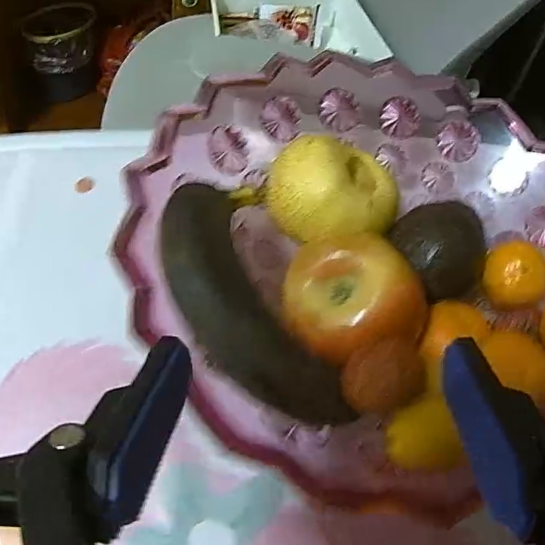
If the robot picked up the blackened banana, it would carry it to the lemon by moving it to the right in the frame.
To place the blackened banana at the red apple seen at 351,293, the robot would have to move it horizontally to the right in the image.
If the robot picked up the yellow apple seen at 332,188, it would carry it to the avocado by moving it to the right in the frame.
